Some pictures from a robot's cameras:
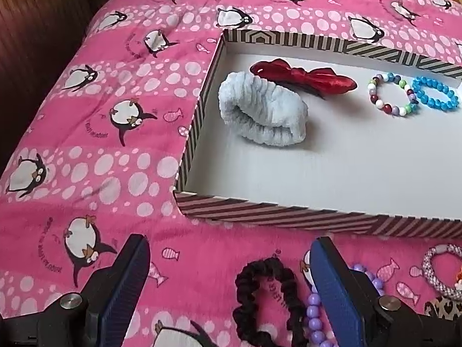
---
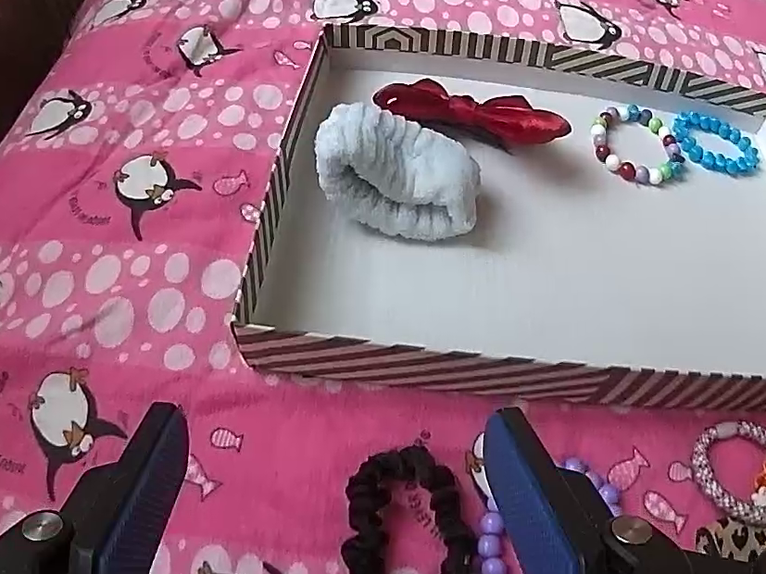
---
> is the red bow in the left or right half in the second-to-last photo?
right
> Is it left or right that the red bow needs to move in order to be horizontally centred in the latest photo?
left
